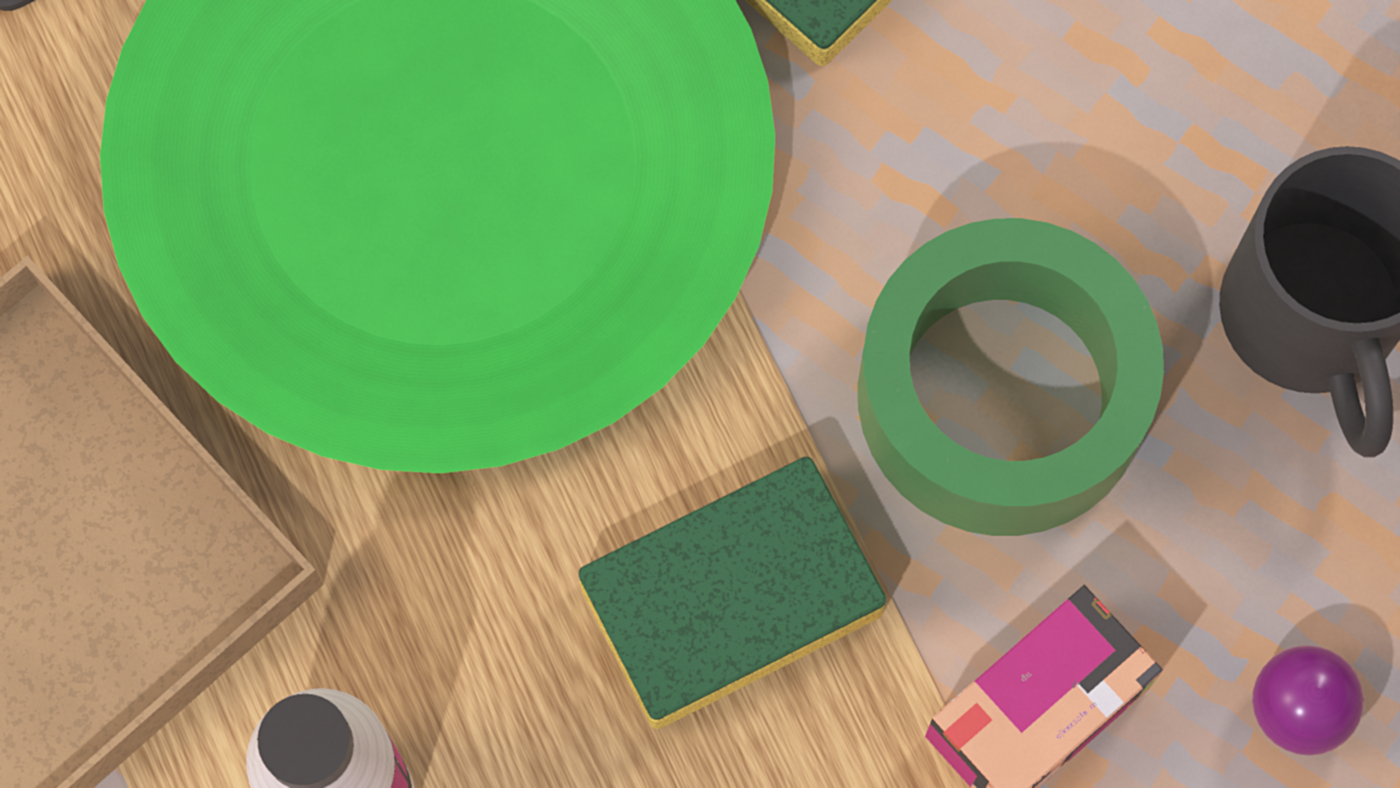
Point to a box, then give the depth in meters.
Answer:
(1044, 698), 1.134 meters

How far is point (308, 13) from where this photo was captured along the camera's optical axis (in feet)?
4.078

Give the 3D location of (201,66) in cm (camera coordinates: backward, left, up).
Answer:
(-123.0, 19.2, 12.6)

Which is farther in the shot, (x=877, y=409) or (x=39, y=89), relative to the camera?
(x=39, y=89)

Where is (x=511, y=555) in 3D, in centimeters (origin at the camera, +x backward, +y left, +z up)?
(-119.1, 7.0, -6.0)

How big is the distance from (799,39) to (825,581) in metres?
0.219

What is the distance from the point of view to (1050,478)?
3.774ft

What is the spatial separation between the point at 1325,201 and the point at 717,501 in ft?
0.840

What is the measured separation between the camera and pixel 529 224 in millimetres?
1222

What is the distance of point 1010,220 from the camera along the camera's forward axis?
117.7cm

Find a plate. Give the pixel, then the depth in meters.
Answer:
[436, 211], 1.223 meters

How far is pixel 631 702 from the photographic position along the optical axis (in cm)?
117.6

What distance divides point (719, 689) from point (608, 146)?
0.220m

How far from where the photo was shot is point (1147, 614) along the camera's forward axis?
1186 millimetres

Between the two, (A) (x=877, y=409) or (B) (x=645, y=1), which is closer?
(A) (x=877, y=409)

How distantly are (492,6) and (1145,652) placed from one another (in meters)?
0.359

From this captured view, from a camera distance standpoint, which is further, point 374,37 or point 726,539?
point 374,37

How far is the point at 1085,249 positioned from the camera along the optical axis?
1.174 m

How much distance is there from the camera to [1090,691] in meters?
1.134
